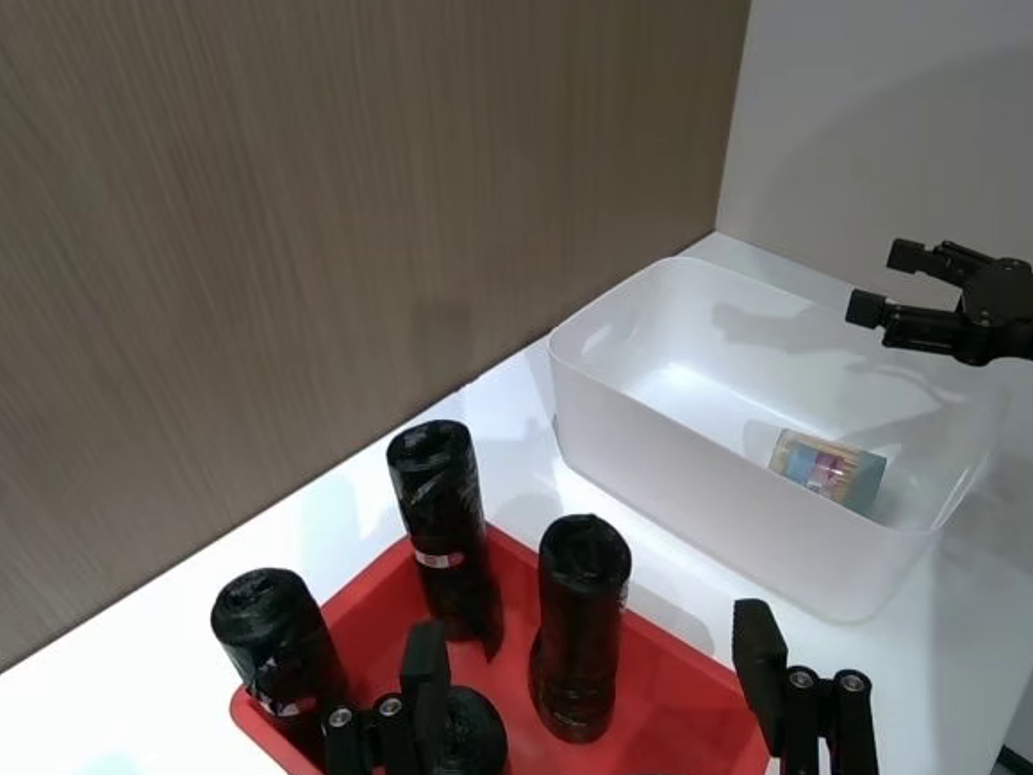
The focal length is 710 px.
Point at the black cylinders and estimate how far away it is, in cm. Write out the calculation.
Pixel: (580, 616)
Edge pixels: (539, 625), (619, 632)
Span in pixels = √((619 - 539)² + (632 - 625)²) = 80 px
Actual span ≈ 3.9 cm
Depth = focal length · actual span / span in pixels = 710 · 3.9 / 80 = 34.6 cm
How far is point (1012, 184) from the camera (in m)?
0.657
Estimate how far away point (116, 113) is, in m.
0.360
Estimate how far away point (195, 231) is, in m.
0.414
